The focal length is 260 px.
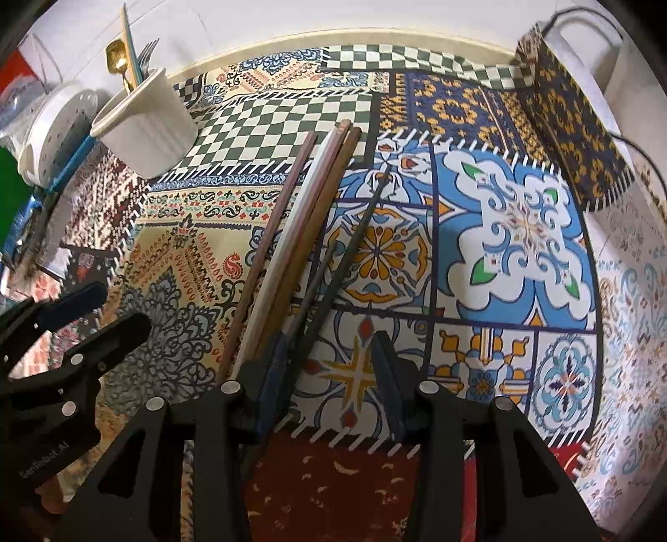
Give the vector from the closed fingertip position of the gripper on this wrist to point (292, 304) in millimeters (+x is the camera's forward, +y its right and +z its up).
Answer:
(10, -20, 21)

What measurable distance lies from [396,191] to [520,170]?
0.11m

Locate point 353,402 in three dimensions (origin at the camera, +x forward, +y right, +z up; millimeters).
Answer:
(117, 14, -64)

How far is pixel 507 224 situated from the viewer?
131 mm

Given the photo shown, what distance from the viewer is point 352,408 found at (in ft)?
0.38

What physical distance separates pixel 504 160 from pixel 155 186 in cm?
31.0

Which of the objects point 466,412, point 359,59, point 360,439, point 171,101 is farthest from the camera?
point 359,59

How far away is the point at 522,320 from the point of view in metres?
0.11

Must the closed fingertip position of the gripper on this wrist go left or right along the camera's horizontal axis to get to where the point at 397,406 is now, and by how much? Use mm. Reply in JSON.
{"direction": "right", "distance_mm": 21}

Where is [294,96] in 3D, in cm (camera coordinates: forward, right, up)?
(21.2, -3.2, 18.0)

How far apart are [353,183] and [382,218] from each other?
0.03 metres

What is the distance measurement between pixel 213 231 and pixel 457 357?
6.77 inches

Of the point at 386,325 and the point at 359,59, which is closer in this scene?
the point at 386,325

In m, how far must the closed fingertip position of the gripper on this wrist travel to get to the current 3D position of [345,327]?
0.01

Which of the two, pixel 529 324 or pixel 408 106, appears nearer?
pixel 529 324

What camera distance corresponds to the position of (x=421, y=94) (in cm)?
18.6

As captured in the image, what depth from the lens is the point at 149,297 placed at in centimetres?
15.9

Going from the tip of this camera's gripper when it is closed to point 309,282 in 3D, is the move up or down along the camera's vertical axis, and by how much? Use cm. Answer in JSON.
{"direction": "up", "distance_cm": 3.2}

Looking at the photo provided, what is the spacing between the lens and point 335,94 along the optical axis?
0.662ft

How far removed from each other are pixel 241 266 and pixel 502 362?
161mm

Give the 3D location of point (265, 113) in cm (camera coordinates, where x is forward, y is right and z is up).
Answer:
(20.4, -5.8, 15.3)

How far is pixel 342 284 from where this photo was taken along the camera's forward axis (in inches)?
5.46

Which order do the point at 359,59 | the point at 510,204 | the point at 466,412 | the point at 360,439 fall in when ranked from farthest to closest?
the point at 359,59, the point at 510,204, the point at 360,439, the point at 466,412

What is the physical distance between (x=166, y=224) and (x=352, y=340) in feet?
0.56

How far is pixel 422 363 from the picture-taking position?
11.7 cm

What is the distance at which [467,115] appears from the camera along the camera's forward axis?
171 mm
